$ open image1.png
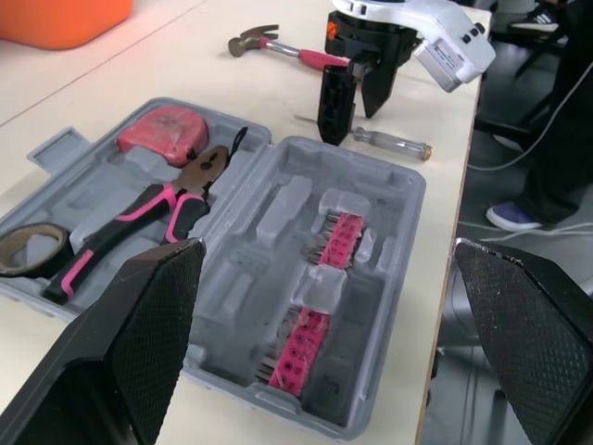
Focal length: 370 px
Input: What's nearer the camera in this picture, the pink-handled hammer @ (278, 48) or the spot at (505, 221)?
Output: pink-handled hammer @ (278, 48)
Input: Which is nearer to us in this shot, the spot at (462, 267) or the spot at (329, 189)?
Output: spot at (462, 267)
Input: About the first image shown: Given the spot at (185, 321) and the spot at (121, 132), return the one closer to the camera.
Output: spot at (185, 321)
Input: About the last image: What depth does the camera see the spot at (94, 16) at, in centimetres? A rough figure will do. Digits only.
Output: 41
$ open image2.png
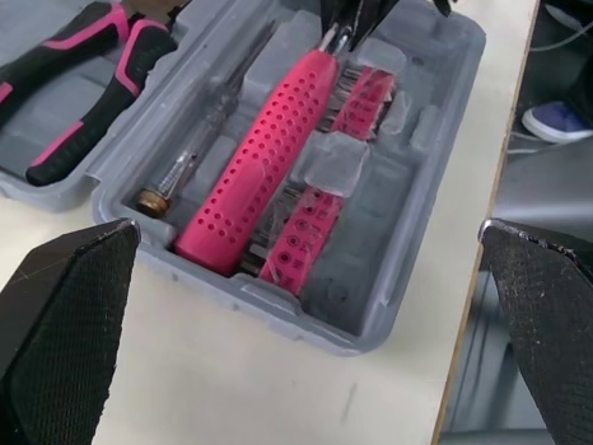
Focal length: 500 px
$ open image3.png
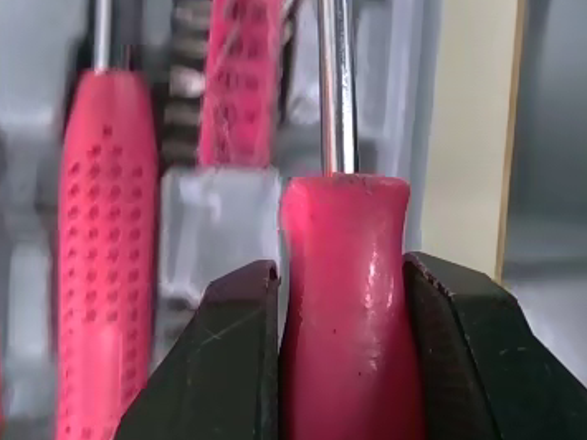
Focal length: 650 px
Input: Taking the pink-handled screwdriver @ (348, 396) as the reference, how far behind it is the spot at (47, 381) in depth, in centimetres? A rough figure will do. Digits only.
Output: 8
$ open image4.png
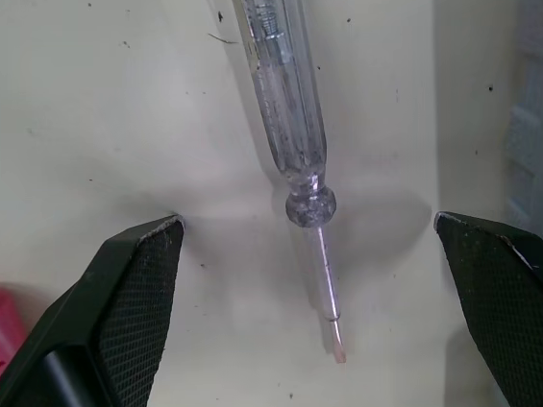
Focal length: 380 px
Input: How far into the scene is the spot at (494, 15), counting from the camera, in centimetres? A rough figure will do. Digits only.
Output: 7
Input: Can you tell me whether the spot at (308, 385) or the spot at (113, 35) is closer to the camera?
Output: spot at (113, 35)
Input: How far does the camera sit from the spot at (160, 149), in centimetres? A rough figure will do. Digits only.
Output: 9
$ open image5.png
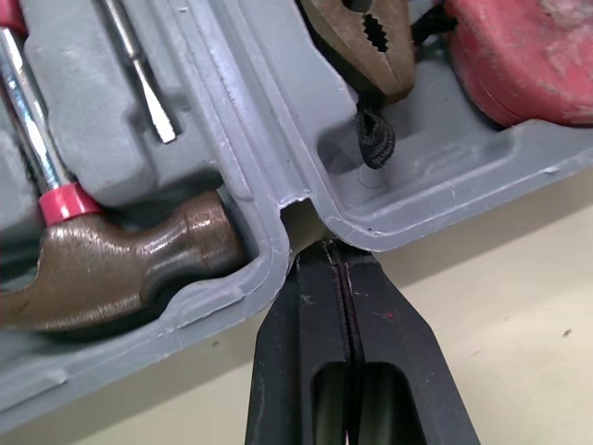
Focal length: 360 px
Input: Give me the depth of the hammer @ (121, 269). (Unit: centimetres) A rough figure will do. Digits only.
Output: 9
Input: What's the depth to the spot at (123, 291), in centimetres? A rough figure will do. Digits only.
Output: 9
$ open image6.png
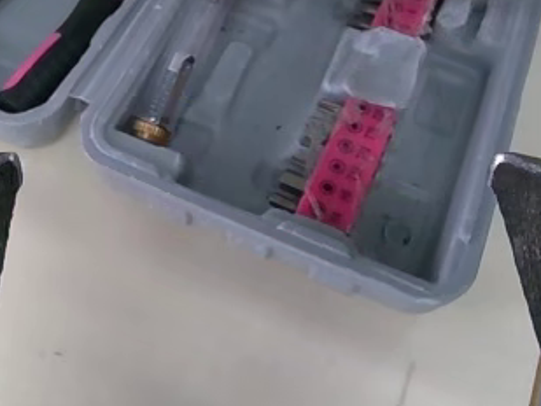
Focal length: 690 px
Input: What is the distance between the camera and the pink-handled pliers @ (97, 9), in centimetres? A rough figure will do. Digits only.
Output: 23
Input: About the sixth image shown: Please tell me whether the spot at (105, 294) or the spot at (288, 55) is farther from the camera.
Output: spot at (288, 55)
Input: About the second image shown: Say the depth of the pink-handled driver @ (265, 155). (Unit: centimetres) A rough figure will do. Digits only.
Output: 21
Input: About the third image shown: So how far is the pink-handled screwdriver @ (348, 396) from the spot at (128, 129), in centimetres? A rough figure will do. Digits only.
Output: 9
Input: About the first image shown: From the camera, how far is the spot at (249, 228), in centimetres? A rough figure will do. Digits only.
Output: 25
